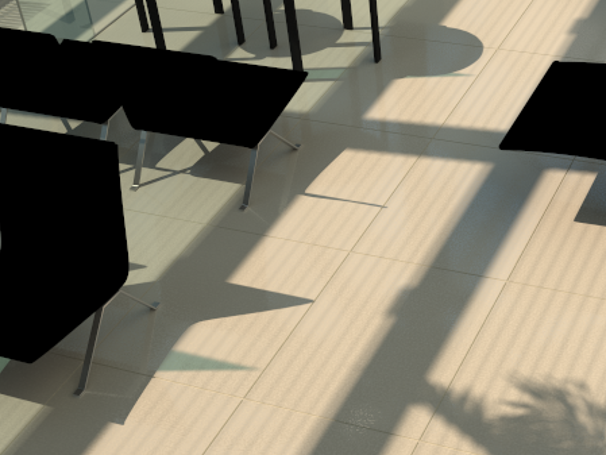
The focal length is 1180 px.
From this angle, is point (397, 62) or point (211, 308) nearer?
point (211, 308)

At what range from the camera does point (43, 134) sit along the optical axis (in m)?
5.40

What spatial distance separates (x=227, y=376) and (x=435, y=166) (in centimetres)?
190

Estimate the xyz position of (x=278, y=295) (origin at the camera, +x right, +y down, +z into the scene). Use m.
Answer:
(-0.11, 0.33, 5.67)

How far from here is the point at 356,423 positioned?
4872 millimetres

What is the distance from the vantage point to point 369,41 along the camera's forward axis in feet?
25.6

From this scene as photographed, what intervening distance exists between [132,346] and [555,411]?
197 centimetres

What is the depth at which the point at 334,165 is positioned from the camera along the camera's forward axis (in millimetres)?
6591

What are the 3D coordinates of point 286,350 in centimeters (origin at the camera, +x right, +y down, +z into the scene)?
(-7, 56, 532)

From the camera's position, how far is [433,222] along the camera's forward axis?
6029 mm

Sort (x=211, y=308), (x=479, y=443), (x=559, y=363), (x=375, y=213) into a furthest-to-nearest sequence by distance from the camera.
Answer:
(x=375, y=213)
(x=211, y=308)
(x=559, y=363)
(x=479, y=443)

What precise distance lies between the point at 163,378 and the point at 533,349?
1648mm

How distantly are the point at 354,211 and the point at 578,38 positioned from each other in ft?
7.45

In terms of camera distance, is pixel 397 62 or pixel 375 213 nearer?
pixel 375 213

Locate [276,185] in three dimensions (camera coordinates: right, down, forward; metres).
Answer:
(-0.14, -0.22, 6.49)

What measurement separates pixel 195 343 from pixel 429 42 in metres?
3.11

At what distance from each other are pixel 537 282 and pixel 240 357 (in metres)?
1.44

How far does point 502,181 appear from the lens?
6265 mm

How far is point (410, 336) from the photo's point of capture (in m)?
5.29

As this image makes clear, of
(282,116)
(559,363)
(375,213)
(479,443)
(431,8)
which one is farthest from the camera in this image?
(431,8)

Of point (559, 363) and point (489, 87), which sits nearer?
point (559, 363)

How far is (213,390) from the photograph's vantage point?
516 cm

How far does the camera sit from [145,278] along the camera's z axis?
233 inches
